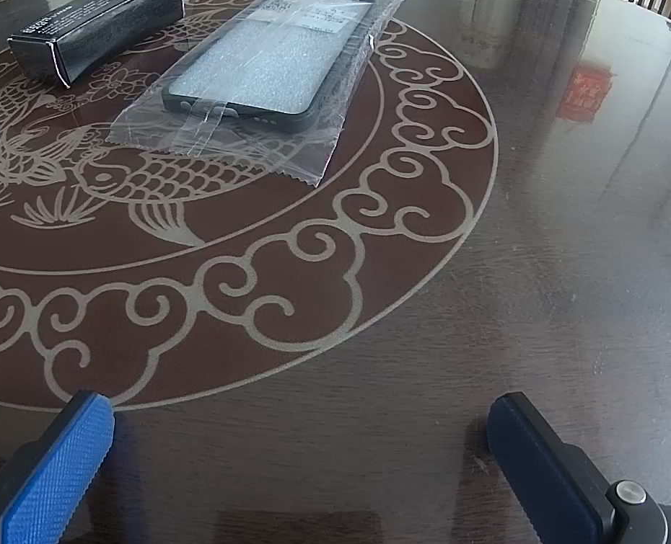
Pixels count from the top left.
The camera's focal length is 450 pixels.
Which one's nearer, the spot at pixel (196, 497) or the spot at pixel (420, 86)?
the spot at pixel (196, 497)
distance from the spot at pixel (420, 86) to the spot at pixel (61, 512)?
approx. 23.5 cm
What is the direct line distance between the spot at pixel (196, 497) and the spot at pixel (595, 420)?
approx. 11.9 cm
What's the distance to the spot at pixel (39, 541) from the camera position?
approx. 5.9 cm
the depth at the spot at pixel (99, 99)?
approx. 20.4 cm
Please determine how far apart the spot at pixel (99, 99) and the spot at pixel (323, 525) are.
approx. 22.6 cm
